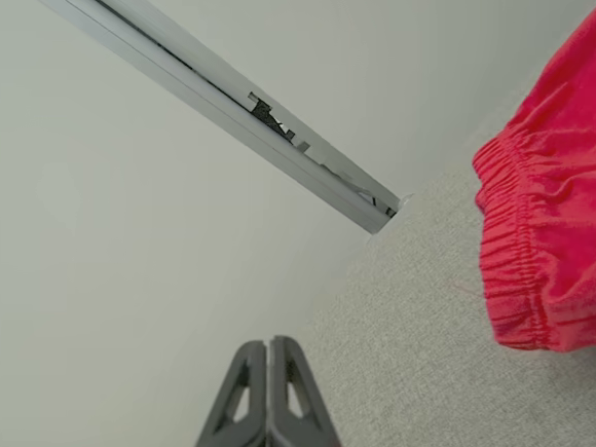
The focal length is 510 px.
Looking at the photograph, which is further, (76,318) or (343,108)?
(76,318)

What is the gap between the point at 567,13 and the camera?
671 millimetres

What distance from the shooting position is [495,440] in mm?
211

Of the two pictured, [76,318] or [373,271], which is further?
[76,318]

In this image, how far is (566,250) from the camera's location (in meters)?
0.17

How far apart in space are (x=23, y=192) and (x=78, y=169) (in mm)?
94

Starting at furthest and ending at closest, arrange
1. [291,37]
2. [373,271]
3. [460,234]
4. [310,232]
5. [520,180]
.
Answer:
[310,232], [291,37], [373,271], [460,234], [520,180]

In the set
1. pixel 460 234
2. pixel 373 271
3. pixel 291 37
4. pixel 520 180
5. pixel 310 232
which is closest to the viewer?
pixel 520 180

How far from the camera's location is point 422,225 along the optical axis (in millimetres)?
397

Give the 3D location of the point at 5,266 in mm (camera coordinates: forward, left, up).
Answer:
(764, 461, -65)

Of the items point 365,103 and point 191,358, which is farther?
point 191,358

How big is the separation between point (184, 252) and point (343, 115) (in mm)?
304

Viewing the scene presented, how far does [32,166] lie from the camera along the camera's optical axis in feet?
2.33

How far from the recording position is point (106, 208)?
739 millimetres

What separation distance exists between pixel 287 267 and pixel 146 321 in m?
0.26

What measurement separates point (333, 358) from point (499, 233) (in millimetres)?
218

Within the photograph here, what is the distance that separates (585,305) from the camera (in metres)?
0.15

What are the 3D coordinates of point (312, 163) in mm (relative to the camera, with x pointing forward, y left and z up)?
(738, -19, 81)

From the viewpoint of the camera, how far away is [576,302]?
154 mm

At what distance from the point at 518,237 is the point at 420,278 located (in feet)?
0.56

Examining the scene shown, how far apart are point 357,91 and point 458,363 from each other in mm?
505

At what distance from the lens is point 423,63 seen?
2.267ft

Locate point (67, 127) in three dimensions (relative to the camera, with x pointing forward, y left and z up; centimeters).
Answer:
(69.3, 31.4, 12.9)
